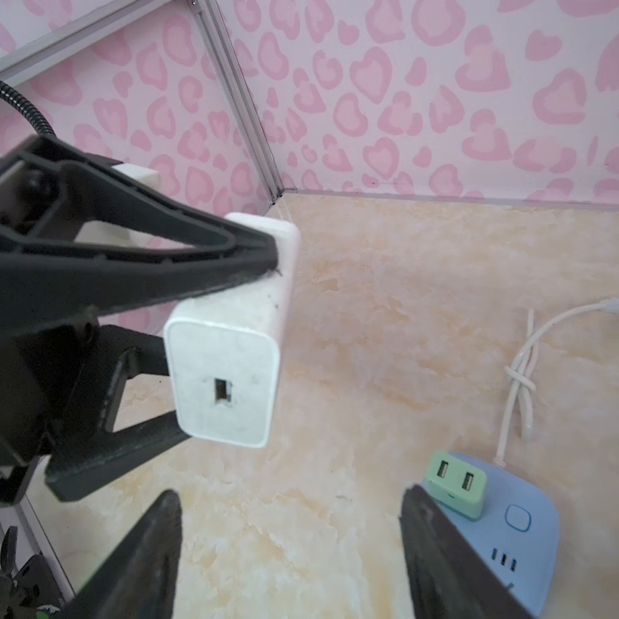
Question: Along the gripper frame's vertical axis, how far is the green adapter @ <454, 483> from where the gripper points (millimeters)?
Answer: In the end effector's frame, the vertical correction needed to align with the green adapter @ <454, 483> is 137 millimeters down.

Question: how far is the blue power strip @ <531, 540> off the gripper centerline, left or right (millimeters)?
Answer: Roughly 183 millimeters right for the blue power strip @ <531, 540>.

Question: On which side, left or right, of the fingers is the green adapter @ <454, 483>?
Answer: The green adapter @ <454, 483>? right.

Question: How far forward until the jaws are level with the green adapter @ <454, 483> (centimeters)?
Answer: Close to 11.4 centimeters.

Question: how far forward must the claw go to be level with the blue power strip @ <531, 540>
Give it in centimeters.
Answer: Around 9.5 centimeters to go.

